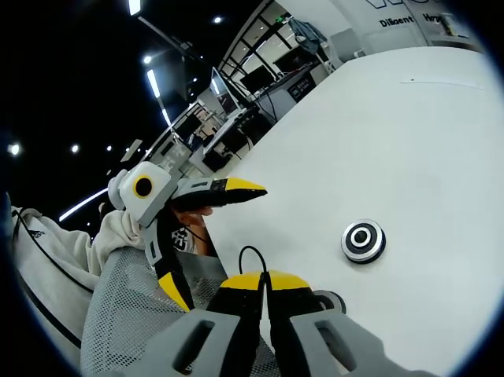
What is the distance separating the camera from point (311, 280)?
153 mm

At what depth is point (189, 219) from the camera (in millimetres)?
252

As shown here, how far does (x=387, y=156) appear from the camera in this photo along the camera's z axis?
0.177 meters

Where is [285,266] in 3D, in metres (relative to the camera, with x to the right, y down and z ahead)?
(0.031, 0.090, 0.187)

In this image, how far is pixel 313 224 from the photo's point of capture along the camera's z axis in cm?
20.2

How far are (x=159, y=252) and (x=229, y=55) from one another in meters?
4.526

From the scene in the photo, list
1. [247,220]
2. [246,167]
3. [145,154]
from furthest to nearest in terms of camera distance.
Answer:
1. [145,154]
2. [246,167]
3. [247,220]

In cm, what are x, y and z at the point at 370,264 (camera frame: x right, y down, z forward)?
(10.3, 6.7, 12.0)

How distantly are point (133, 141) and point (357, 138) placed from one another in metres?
5.103

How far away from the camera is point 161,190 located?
0.189m

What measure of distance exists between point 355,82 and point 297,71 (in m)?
1.816

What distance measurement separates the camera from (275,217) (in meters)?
0.264

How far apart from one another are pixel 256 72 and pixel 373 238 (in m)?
2.758

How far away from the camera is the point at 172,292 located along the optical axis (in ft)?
0.411

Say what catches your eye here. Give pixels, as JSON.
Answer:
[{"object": "ring", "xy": [250, 254]}]

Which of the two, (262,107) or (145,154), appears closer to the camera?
(262,107)

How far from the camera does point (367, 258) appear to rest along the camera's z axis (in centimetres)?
11.7

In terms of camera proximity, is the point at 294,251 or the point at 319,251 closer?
the point at 319,251
